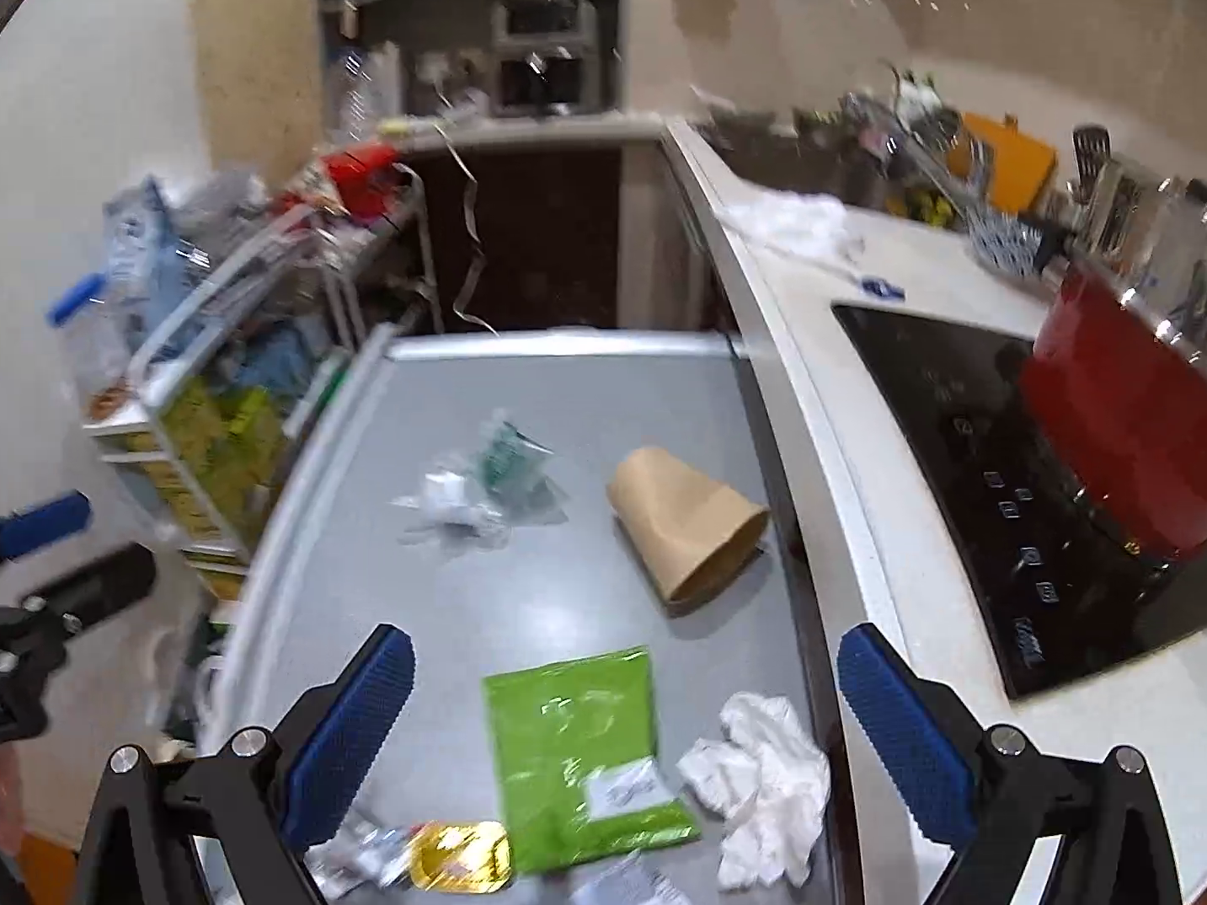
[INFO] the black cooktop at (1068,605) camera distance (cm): 17.1
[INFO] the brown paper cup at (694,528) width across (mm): 96
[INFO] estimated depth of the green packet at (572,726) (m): 0.247
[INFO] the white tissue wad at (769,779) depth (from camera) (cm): 20.5
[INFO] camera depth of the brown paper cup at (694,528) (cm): 29.6
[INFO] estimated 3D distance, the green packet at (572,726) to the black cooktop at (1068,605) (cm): 25.4
